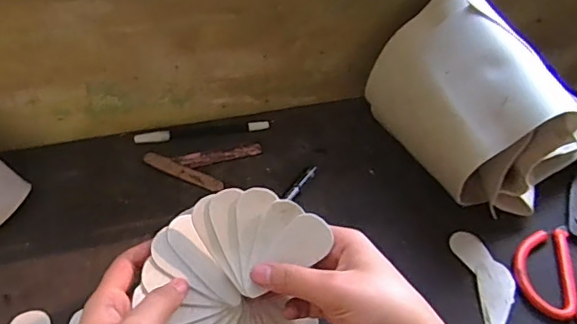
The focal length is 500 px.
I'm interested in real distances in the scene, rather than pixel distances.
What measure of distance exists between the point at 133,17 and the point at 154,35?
0.030 metres

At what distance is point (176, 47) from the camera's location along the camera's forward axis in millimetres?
469

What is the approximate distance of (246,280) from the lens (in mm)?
346

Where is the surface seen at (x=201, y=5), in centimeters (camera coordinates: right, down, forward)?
(-8.2, -14.6, 44.4)

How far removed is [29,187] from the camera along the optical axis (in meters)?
0.446

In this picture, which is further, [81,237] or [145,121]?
[145,121]

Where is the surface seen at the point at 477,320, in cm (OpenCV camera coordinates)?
(15.2, 12.9, 45.6)

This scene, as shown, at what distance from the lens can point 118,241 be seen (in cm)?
44.6

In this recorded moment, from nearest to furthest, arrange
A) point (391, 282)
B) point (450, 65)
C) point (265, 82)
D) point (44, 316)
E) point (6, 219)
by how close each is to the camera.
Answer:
point (391, 282), point (44, 316), point (6, 219), point (450, 65), point (265, 82)

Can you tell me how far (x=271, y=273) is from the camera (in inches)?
13.42

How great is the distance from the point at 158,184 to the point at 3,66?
0.604ft

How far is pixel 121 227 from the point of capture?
457 mm

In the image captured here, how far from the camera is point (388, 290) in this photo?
12.99 inches

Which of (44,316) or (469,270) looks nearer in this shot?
(44,316)

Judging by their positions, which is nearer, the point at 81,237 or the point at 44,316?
the point at 44,316

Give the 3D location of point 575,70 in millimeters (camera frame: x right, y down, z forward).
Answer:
(358, -120, 684)

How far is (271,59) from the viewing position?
52.5 cm

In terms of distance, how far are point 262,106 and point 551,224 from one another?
30.9 centimetres

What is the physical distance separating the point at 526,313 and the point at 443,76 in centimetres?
21.4

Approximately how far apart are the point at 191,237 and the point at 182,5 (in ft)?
0.703

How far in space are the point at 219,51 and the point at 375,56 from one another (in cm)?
17.7

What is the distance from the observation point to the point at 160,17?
43.4 cm

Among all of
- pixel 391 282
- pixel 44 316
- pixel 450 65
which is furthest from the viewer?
pixel 450 65
